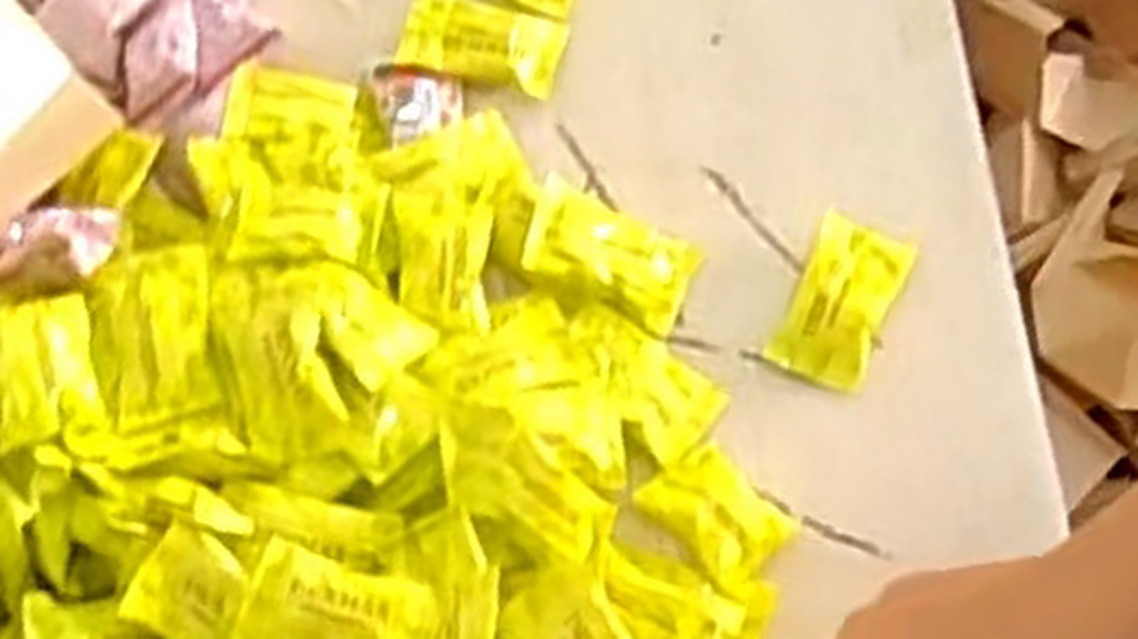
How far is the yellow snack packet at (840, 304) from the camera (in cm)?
60.6
